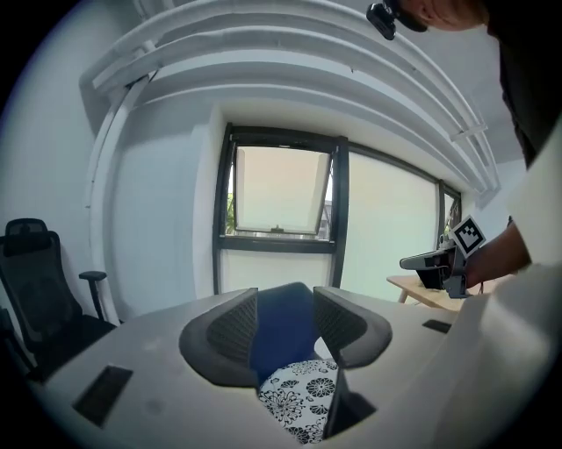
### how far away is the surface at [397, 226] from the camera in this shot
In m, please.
Along the camera's viewing axis, the surface at [397, 226] is 1.05 m out.

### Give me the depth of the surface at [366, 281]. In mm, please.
Along the camera's viewing axis, the surface at [366, 281] is 1037 mm out.

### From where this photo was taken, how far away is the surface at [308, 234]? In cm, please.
The surface at [308, 234] appears at a camera distance of 121 cm.

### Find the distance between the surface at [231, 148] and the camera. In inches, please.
The range from the camera to the surface at [231, 148] is 34 in.

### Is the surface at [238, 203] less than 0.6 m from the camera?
no

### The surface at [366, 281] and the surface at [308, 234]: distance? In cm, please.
A string stretched from the surface at [366, 281] to the surface at [308, 234] would measure 71 cm.

